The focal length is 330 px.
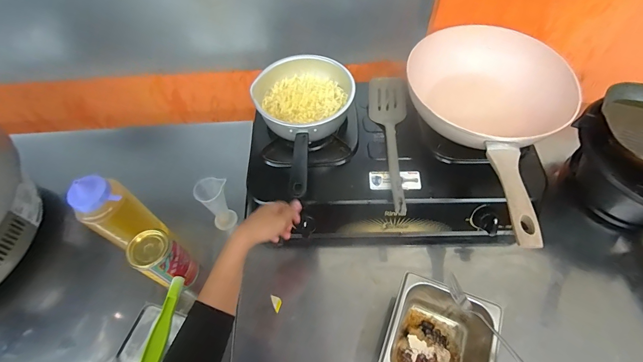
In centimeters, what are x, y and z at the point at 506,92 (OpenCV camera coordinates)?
(37.1, -17.8, 67.0)

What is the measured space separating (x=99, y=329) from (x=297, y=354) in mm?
577

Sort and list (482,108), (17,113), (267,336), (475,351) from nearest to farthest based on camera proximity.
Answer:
(475,351)
(267,336)
(482,108)
(17,113)

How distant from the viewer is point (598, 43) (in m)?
0.810

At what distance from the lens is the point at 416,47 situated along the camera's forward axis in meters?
0.685

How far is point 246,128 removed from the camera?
0.833 m

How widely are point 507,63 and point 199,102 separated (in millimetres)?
825

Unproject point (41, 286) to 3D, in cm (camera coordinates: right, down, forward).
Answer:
(-61.1, 22.9, 72.6)

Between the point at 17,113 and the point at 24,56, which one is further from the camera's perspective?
the point at 24,56

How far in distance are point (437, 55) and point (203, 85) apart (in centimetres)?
66.0

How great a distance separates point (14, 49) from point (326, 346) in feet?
3.917

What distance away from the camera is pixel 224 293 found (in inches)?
18.05

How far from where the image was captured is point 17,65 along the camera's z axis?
1014 mm

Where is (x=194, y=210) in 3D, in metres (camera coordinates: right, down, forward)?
(-0.311, 0.072, 0.816)

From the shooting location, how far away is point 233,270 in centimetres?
46.1

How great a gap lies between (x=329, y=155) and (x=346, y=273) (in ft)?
0.797

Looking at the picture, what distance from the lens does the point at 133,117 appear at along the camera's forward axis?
3.389ft

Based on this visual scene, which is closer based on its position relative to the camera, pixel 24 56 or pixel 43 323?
pixel 43 323

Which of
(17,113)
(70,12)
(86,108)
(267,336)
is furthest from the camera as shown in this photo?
(70,12)

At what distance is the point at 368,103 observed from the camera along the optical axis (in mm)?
740

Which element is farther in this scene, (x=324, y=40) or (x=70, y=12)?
(x=70, y=12)

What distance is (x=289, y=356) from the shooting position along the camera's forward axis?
0.594 metres

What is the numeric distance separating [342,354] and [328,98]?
19.12 inches
